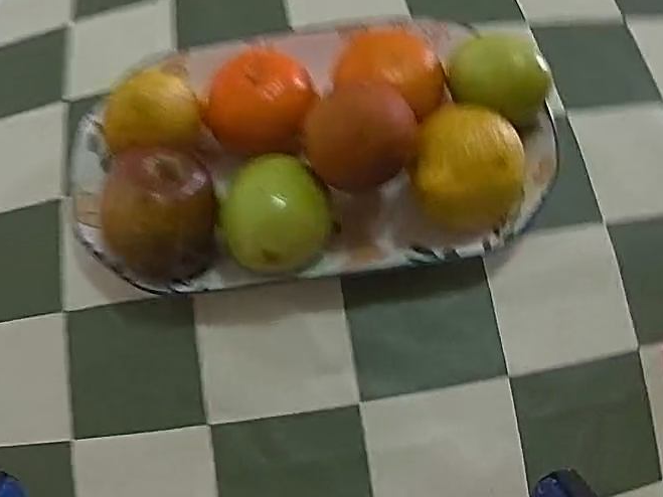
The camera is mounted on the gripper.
### In the camera image, is it false that the yellow fruit at (469, 176) isn't on the green apple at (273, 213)'s left?
no

### Splitting the image with a vertical line between the yellow fruit at (469, 176) and the green apple, is the yellow fruit at (469, 176) in the right or left part?
right

